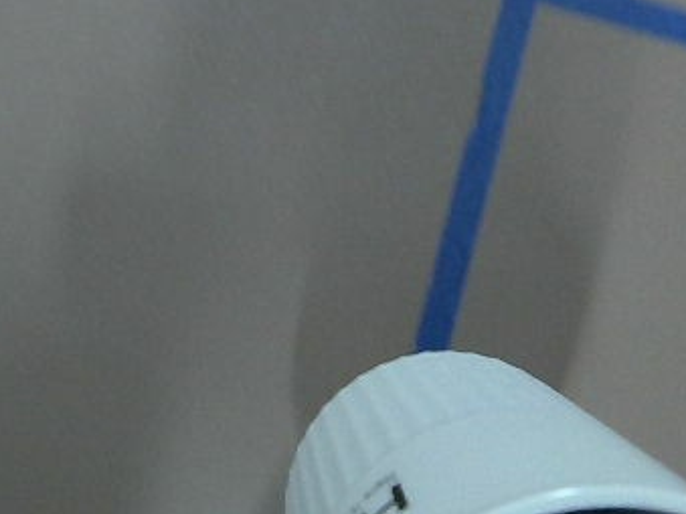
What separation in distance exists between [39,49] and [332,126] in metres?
0.085

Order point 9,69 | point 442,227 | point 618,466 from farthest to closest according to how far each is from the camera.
point 442,227, point 9,69, point 618,466

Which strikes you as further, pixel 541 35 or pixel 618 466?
pixel 541 35

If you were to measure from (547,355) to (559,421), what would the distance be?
107 mm

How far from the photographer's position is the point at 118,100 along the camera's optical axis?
25.4cm

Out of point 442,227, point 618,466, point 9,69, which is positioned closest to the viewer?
point 618,466

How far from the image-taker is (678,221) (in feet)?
0.924

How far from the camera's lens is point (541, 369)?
27.8 centimetres

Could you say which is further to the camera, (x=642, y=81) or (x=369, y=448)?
(x=642, y=81)

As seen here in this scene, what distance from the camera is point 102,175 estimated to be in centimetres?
25.5

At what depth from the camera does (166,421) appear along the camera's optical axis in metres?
0.262

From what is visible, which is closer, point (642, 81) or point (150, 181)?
point (150, 181)

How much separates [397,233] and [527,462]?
121 mm

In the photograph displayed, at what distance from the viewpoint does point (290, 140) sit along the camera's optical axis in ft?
0.861

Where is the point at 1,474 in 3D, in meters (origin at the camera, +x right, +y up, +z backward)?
(-0.094, -0.060, -0.255)

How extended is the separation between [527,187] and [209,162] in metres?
0.091

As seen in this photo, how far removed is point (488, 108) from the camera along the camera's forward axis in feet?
0.889

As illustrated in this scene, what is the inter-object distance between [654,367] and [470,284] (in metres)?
0.059

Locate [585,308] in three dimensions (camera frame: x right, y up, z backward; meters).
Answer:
(0.069, -0.014, -0.279)

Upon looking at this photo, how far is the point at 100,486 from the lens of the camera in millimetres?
260

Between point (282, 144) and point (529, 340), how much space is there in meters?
0.090

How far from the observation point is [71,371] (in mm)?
257

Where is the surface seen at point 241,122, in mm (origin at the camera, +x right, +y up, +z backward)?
(-28, 38, -260)
